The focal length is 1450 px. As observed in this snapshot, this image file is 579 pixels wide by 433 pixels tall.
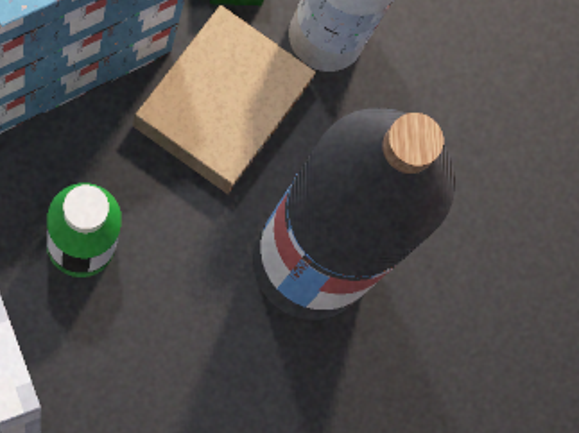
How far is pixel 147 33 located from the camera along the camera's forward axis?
3.408ft

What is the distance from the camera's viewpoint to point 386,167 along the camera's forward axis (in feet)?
2.664

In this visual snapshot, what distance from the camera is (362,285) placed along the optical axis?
3.175 ft

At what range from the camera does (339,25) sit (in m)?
1.044

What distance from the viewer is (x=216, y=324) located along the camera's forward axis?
106.8cm

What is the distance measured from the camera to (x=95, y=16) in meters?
0.950

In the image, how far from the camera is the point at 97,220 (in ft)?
3.155

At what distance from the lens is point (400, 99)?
1.137 m
